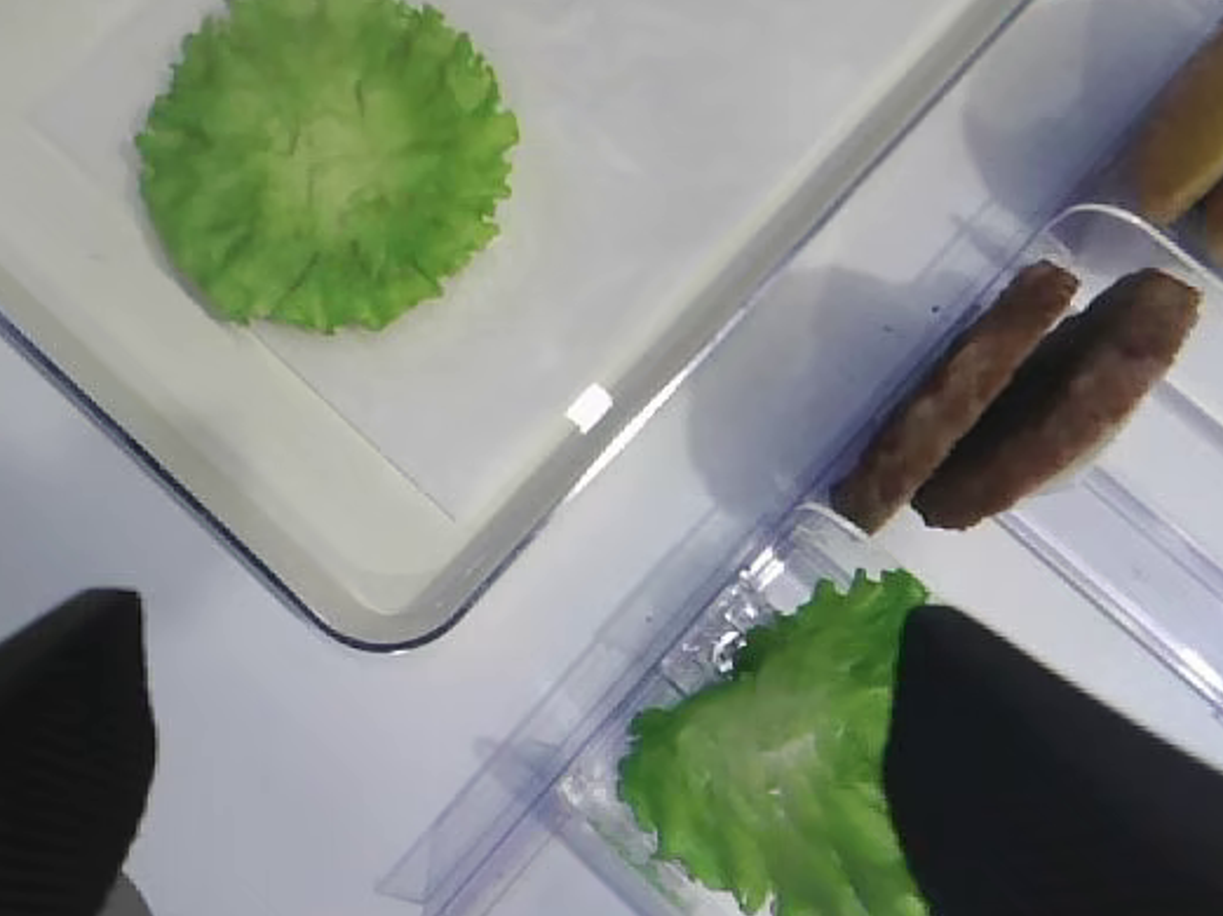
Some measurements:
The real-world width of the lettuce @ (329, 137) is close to 11.2 cm.
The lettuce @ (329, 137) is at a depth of 36.2 cm.
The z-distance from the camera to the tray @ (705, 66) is 38.4 cm.
